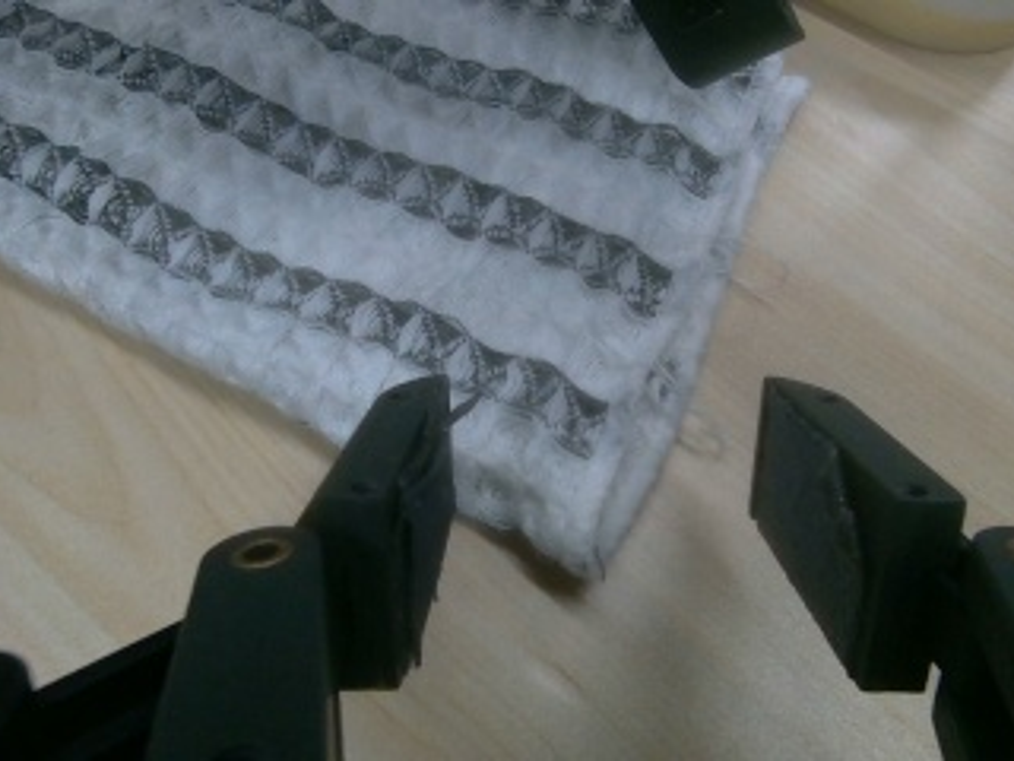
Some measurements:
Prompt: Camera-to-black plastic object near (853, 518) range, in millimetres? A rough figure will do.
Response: 88 mm.

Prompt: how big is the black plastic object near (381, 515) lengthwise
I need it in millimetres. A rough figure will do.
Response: I'd guess 39 mm.

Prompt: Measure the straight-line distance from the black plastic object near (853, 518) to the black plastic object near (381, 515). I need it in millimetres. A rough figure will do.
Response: It's about 60 mm.

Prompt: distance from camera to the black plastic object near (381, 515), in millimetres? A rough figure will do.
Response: About 82 mm.

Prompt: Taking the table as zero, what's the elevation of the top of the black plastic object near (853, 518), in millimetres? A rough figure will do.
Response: Its top is 44 mm up.

